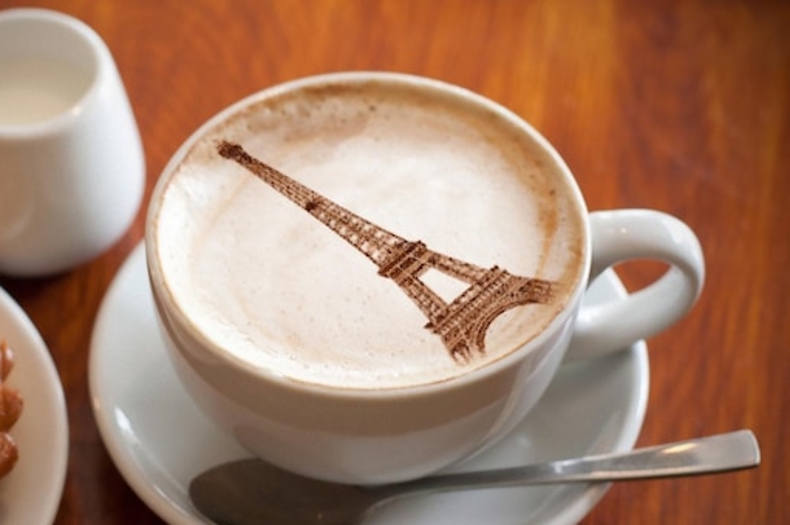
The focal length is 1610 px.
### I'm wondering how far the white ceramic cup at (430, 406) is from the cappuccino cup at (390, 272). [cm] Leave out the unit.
4

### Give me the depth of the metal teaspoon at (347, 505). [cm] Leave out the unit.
40

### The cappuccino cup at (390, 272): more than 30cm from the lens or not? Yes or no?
Yes.

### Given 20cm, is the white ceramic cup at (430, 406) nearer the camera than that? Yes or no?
No.

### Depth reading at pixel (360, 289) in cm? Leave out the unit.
39

